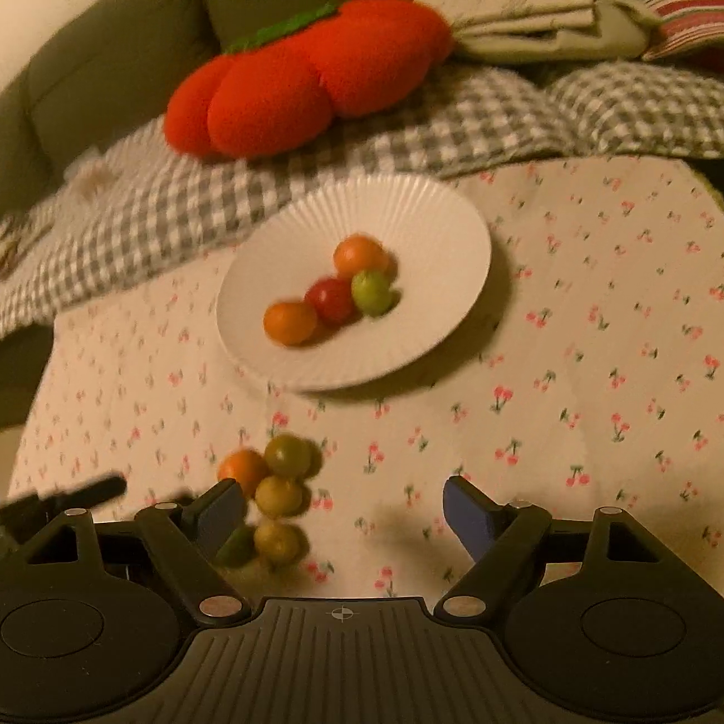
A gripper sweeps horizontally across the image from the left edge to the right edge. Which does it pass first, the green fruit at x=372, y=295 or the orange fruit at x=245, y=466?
the orange fruit

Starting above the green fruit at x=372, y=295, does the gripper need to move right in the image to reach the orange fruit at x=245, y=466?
no

